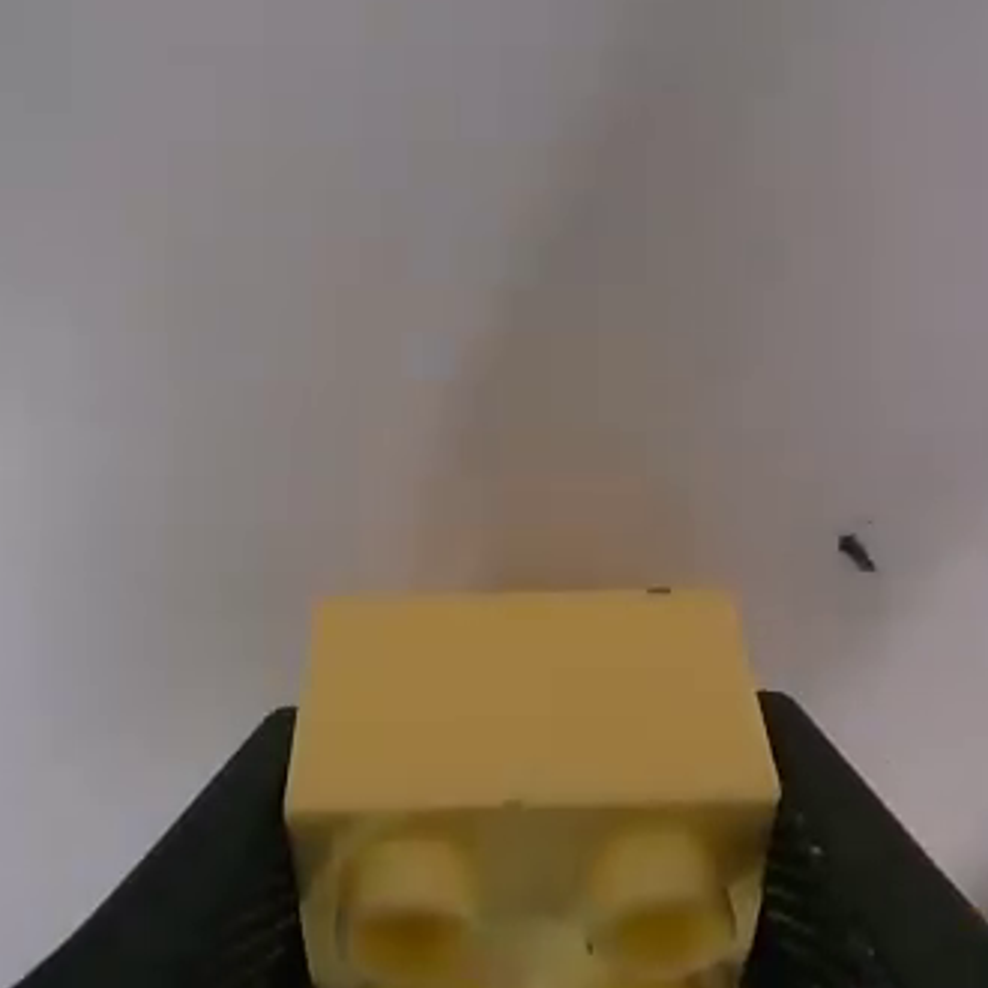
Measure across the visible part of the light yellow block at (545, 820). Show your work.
Real span ≈ 3.1 cm
Edge pixels: (288, 820), (770, 820)
Span in the image = 770 - 288 = 482 px
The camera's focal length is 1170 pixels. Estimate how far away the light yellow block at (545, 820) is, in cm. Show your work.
Distance = focal length × real span / span in the image = 1170 × 3.1 / 482 = 7.5 cm
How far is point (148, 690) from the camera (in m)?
0.117
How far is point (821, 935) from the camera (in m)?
0.066
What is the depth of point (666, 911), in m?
0.076
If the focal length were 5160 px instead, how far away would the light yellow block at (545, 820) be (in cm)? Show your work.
Distance = focal length × real span / span in the image = 5160 × 3.1 / 482 = 33.2 cm
